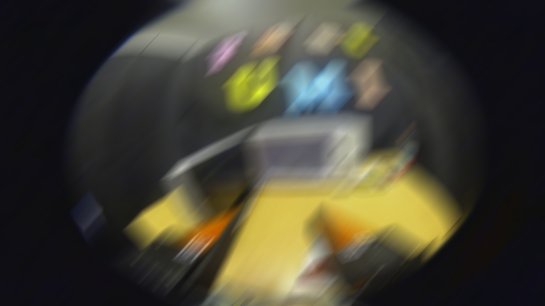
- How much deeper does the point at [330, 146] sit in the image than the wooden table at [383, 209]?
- Roughly 14.2 centimetres farther from the camera.
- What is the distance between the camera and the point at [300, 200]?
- Around 41.4 centimetres.
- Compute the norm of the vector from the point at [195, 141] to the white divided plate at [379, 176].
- approx 120.9 centimetres
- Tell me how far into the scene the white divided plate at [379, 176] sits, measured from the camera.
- Looks like 43.0 centimetres.
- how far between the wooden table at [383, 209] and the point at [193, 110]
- Somewhere around 128.6 centimetres.
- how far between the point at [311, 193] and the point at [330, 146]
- About 18.8 centimetres, straight-line.
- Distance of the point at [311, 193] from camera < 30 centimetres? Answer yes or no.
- no
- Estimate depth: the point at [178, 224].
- Estimated at 33.2 centimetres.
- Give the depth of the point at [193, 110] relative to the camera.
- It's roughly 95.0 centimetres from the lens.
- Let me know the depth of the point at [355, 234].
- I'd estimate 8.0 centimetres.
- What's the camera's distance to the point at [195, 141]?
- Maybe 101.3 centimetres.
